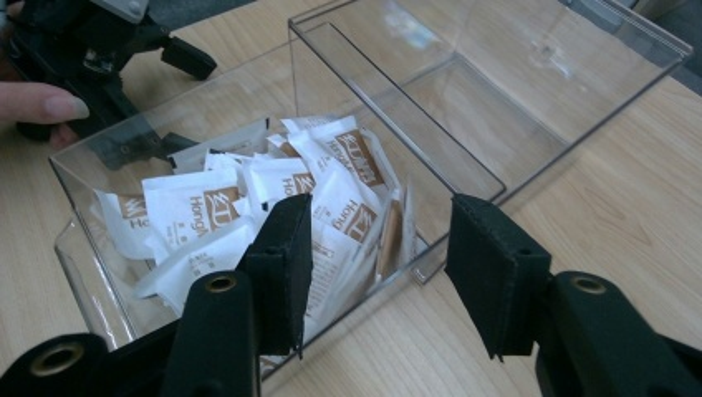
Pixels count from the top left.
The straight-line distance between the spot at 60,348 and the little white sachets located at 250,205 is 144 mm.
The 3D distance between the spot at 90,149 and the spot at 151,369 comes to 164 mm.
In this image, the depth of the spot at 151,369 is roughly 62 mm.
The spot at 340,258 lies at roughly 198 mm from the camera.
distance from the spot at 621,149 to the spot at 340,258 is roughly 284 mm
